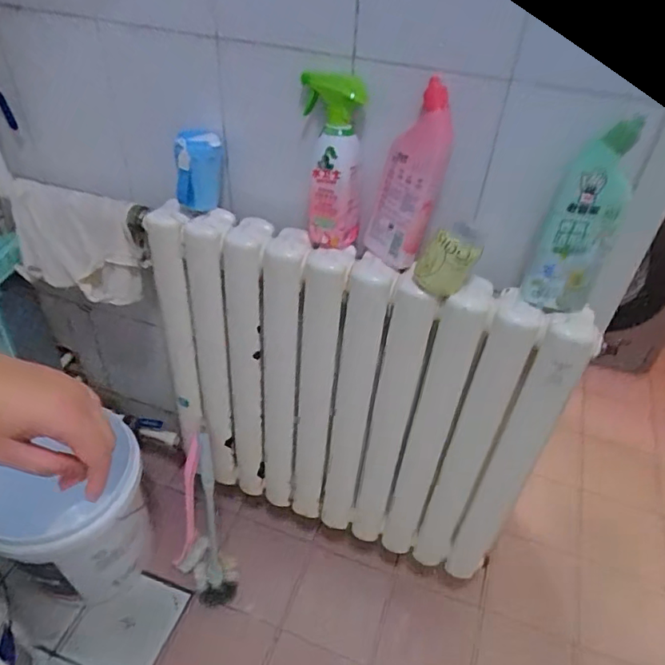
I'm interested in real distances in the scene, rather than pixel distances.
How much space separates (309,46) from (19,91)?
509 mm

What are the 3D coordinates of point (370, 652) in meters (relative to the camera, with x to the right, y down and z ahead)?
(0.077, 0.653, 1.086)

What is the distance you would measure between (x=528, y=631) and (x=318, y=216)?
98.4cm

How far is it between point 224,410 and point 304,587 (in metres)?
0.450

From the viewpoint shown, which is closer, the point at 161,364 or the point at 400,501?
the point at 400,501

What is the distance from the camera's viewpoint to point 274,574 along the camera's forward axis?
1171mm

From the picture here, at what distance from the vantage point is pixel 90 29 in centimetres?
80.3

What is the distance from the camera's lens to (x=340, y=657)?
1075 millimetres

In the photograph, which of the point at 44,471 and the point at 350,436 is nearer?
the point at 44,471

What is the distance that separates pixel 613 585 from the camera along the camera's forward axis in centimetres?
121.5

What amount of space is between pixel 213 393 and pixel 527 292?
59.1 cm

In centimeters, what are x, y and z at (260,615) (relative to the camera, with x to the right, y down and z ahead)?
(-15.0, 59.1, 111.2)

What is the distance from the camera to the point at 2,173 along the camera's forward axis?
925mm

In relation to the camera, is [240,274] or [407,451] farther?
[407,451]

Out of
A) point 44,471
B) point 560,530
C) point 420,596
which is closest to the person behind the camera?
point 44,471

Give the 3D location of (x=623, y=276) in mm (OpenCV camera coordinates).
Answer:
(370, -72, 678)

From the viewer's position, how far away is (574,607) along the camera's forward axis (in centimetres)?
118.0

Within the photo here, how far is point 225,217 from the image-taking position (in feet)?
2.758

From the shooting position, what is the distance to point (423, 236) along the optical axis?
2.406 feet

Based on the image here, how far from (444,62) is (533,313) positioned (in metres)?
0.357

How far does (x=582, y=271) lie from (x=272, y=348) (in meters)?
0.493

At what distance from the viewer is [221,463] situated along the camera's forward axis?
1131mm

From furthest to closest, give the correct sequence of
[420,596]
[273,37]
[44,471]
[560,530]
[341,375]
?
[560,530], [420,596], [341,375], [273,37], [44,471]
